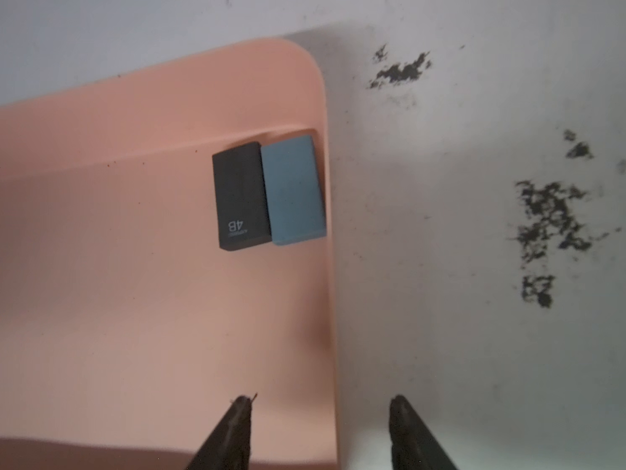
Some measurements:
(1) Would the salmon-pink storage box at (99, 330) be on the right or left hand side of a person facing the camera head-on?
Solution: Right
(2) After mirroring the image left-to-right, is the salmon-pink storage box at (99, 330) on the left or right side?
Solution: Right
